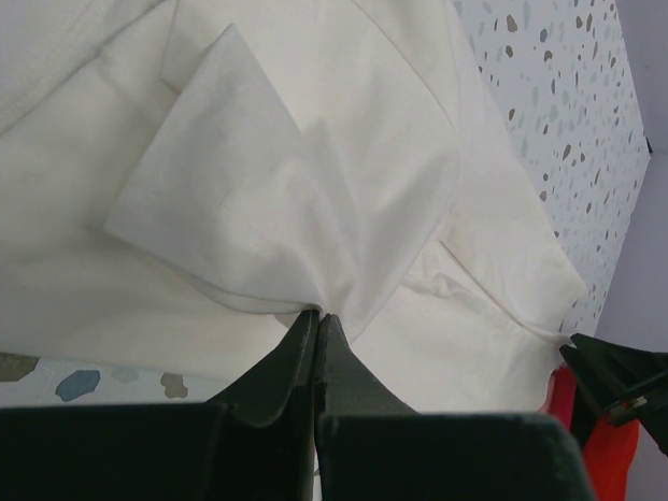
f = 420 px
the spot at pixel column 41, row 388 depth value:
16 cm
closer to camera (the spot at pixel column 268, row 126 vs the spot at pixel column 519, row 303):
the spot at pixel column 268, row 126
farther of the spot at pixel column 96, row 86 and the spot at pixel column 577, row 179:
the spot at pixel column 577, row 179
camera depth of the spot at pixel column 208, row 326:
20 cm
